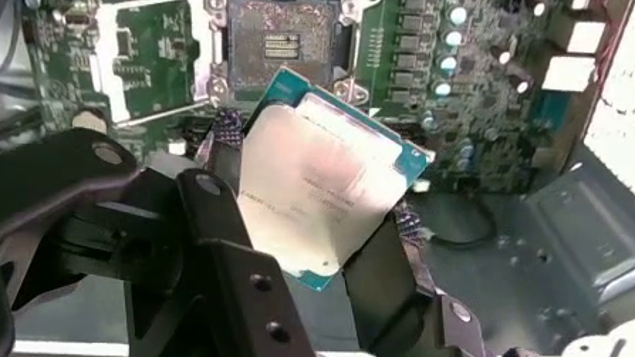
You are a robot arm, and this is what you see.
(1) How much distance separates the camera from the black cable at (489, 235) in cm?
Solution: 32.3 cm
